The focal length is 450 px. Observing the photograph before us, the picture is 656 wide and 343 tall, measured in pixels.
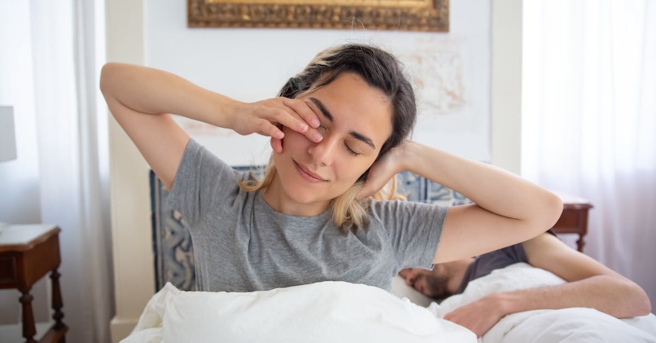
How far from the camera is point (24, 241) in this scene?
169cm

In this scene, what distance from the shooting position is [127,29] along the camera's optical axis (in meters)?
1.75

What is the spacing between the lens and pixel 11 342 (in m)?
1.90

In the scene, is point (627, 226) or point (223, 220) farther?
point (627, 226)

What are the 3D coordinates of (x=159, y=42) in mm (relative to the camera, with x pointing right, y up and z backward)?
(-665, 509, -1785)

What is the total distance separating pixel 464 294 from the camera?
138 centimetres

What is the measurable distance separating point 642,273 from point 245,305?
261 cm

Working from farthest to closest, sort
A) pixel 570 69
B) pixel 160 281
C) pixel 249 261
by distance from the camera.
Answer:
pixel 570 69 → pixel 160 281 → pixel 249 261

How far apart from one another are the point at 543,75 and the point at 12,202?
2795 mm

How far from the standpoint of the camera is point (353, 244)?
3.42 ft

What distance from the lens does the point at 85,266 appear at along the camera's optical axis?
2.17 m

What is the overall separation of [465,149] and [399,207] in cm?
97

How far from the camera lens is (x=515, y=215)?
1.06 m

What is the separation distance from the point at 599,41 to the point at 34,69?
9.31 feet

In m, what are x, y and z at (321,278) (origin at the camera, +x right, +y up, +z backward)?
(-0.01, -0.24, -1.02)

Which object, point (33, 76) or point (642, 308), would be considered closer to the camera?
point (642, 308)

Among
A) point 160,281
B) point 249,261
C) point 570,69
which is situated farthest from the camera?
point 570,69

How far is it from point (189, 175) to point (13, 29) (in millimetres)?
1603

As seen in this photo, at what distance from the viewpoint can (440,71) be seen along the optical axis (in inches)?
75.6

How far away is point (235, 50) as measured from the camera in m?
1.83

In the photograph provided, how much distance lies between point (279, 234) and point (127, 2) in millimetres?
1244

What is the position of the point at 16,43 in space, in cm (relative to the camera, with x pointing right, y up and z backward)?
(-143, 58, -207)

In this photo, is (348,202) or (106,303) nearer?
(348,202)
